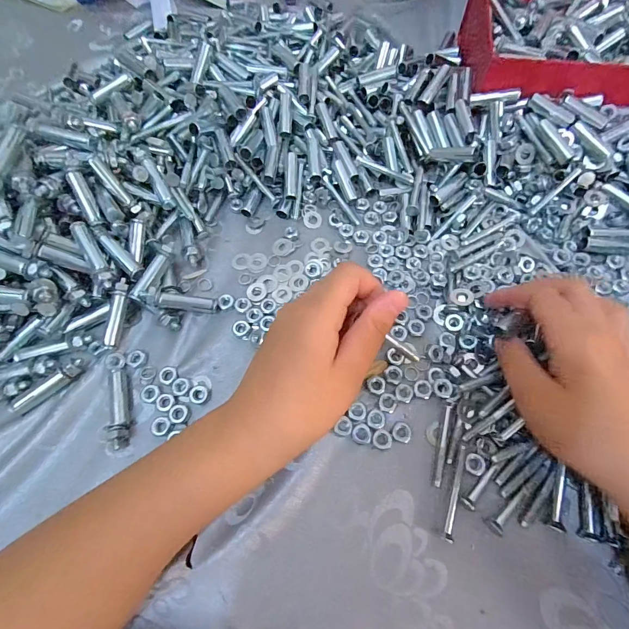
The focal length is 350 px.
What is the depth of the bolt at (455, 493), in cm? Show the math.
Edges: (462, 444), (447, 541)
Physical size ≈ 6.2 cm
Apparent size = √((462 - 447)² + (541 - 444)²) = 98 px
Depth = focal length × physical size / apparent size = 350 × 6.2 / 98 = 22.1 cm
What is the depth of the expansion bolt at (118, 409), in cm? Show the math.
Edges: (121, 368), (117, 451)
Physical size ≈ 5.8 cm
Apparent size = √((121 - 117)² + (451 - 368)²) = 83 px
Depth = focal length × physical size / apparent size = 350 × 5.8 / 83 = 24.5 cm
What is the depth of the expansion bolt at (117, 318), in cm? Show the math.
Edges: (123, 278), (111, 349)
Physical size ≈ 5.4 cm
Apparent size = √((123 - 111)² + (349 - 278)²) = 72 px
Depth = focal length × physical size / apparent size = 350 × 5.4 / 72 = 26.3 cm
